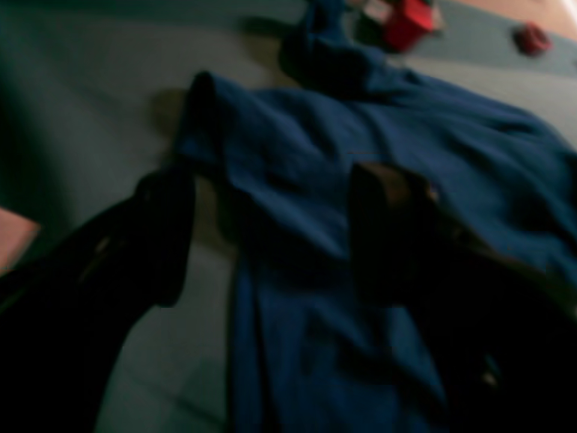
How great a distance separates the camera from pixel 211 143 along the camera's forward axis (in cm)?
19.0

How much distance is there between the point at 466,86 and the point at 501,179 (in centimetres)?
12.7

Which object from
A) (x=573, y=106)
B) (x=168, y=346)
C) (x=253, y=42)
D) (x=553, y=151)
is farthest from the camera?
(x=573, y=106)

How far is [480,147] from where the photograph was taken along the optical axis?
0.288 m

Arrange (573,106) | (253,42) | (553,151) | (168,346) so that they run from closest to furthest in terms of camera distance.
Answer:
(168,346) < (253,42) < (553,151) < (573,106)

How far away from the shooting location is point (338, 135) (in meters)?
0.216

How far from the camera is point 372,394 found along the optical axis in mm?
180

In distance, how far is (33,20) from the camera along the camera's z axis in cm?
17.4

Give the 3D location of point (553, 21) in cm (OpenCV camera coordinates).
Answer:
(46.3, -34.1, 57.2)

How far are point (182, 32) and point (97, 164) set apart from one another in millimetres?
117

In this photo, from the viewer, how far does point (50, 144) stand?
0.495 ft

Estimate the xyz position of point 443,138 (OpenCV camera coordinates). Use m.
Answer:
(0.133, -0.066, 0.282)

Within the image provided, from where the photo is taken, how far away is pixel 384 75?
10.29 inches

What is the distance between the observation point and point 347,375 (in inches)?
6.99

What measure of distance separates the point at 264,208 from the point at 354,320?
0.270 ft

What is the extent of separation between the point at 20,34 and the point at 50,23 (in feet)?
0.059

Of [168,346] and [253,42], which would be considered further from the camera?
[253,42]

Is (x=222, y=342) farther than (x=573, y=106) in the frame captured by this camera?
No

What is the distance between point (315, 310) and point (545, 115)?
1.394 feet

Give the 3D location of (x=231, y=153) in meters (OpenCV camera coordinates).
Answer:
(-0.033, -0.036, 0.187)

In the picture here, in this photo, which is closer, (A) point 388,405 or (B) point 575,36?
(A) point 388,405

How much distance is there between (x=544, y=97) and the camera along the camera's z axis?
0.436 metres

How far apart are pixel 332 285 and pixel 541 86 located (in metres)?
0.459
